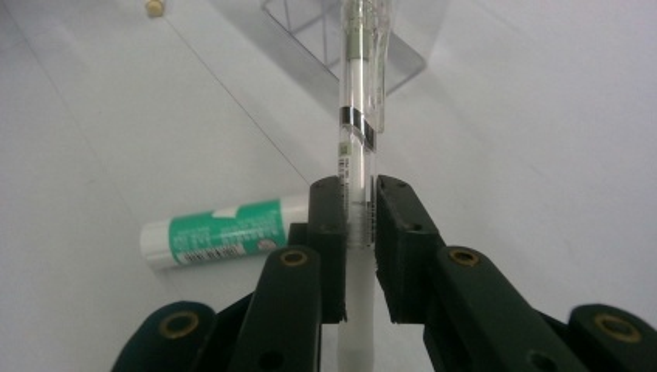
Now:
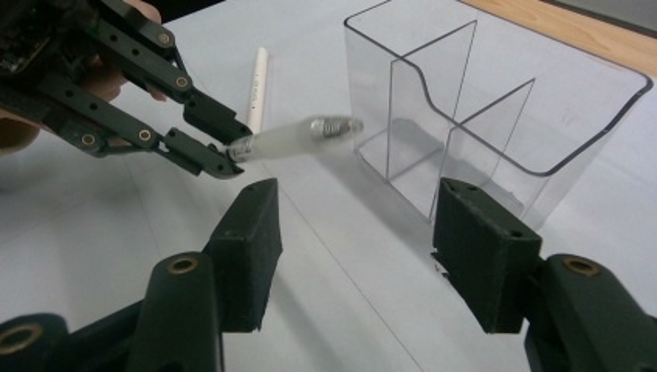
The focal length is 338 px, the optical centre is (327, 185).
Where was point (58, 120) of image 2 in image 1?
moved
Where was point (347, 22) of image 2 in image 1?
out of view
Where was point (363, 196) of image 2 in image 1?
[267, 49]
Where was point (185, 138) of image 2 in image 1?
moved
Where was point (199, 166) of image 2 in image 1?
moved
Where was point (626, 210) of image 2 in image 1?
[495, 54]
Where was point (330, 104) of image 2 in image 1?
out of view
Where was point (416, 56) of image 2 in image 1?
out of view
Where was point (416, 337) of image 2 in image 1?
[305, 160]
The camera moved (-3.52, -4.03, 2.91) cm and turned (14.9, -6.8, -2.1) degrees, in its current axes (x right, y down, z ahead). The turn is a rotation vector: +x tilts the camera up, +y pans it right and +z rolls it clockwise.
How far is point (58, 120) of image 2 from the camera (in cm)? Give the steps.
In image 1: it moved, so can't triangulate
Depth ≈ 14.1 cm
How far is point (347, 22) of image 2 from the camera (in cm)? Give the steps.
In image 1: out of view, so can't triangulate
Depth ≈ 18.3 cm
